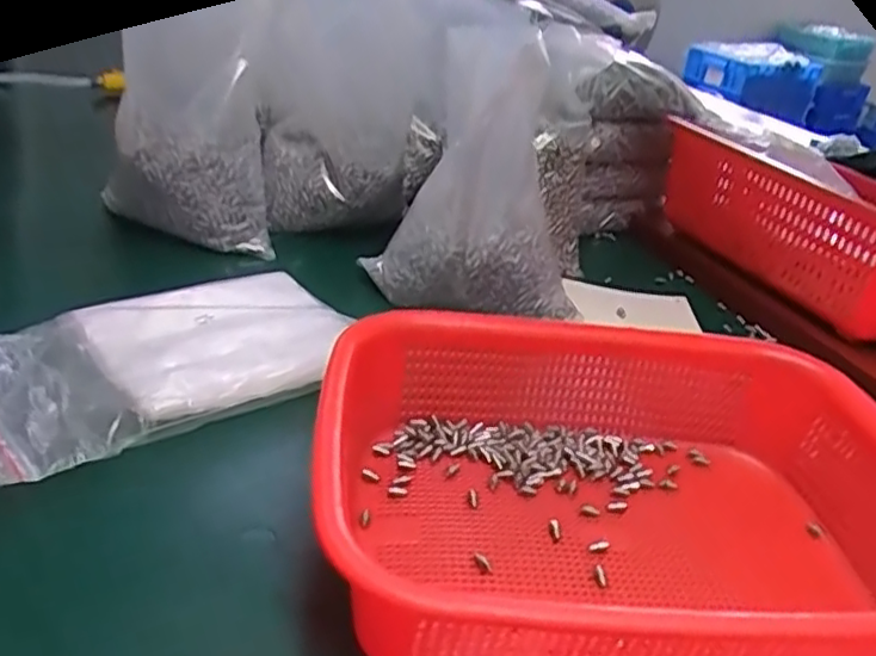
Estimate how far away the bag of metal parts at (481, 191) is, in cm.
53.0
